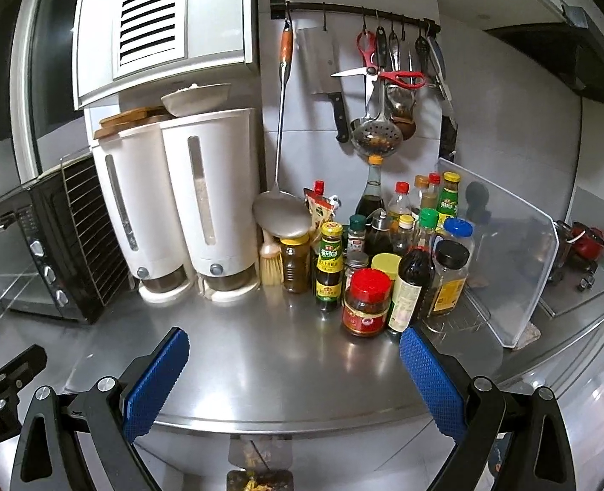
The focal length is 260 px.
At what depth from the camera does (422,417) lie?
318 millimetres

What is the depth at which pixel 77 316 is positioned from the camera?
1.419 feet

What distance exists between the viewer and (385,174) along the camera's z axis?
621 millimetres

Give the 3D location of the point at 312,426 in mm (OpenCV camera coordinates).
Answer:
(17, 261, 315)

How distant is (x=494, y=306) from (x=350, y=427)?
0.40 metres

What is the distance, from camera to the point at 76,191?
0.39 meters

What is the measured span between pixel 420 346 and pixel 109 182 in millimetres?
530

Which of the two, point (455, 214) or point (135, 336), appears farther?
point (455, 214)

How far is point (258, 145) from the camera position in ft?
1.87

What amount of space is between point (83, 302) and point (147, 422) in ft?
1.95

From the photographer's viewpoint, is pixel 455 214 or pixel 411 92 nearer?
pixel 411 92

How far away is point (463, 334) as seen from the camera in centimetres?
44.7

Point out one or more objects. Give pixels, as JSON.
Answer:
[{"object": "clear splash guard", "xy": [506, 254]}]

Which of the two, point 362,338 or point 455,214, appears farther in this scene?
point 455,214

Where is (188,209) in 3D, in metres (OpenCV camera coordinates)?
(-0.208, -0.068, 0.448)

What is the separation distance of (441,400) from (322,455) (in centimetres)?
59.1

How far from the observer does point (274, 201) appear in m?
0.47

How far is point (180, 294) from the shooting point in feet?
1.86
